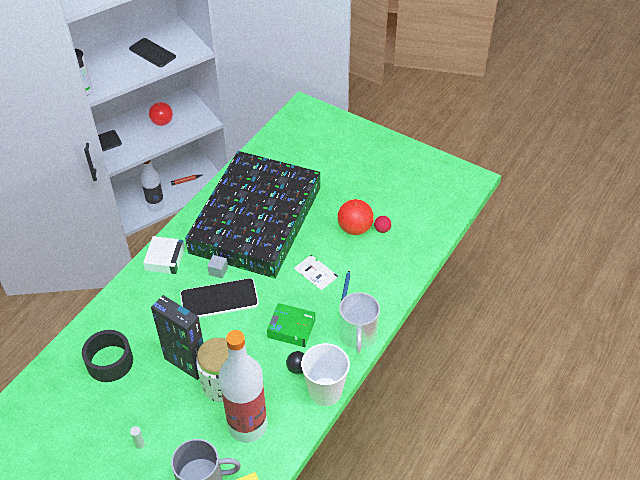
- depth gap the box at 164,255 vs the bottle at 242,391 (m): 0.4
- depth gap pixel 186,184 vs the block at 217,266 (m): 1.2
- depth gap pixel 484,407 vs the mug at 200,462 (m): 0.9
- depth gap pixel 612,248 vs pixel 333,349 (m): 1.2
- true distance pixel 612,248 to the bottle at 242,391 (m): 1.8
